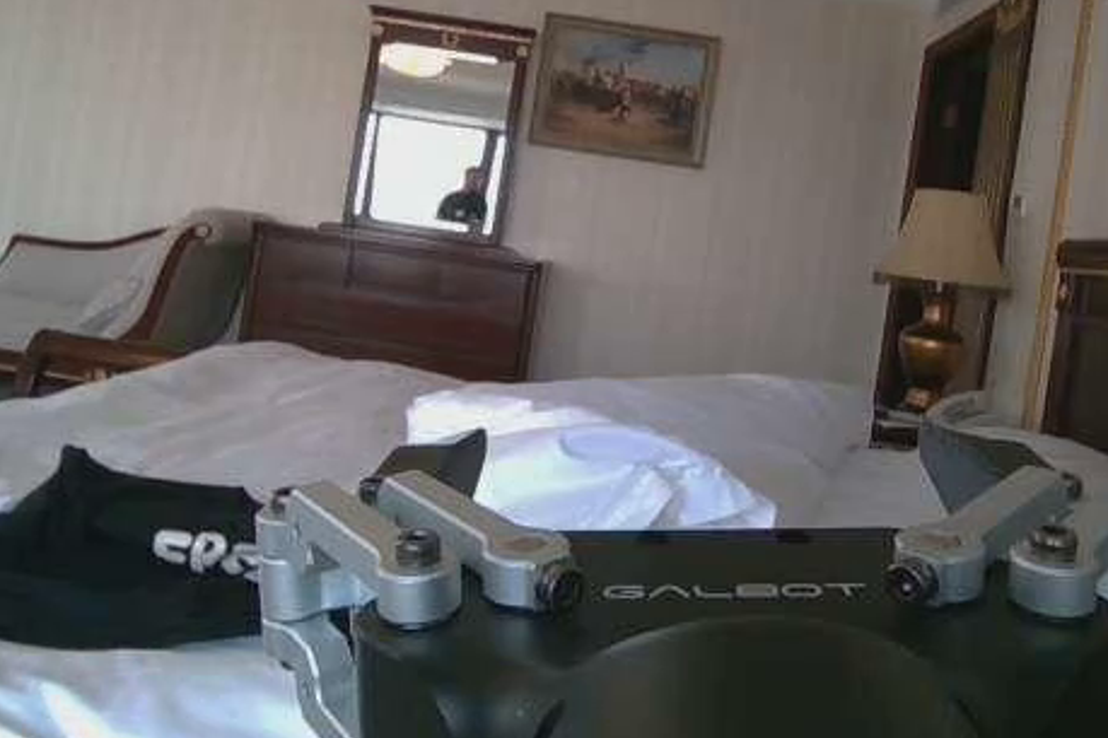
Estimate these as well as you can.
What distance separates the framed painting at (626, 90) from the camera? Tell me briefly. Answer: Its depth is about 4.20 metres.
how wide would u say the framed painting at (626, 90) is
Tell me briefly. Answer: It measures about 0.76 metres.
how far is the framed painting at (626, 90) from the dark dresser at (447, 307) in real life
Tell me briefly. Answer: It comes to 1.24 metres.
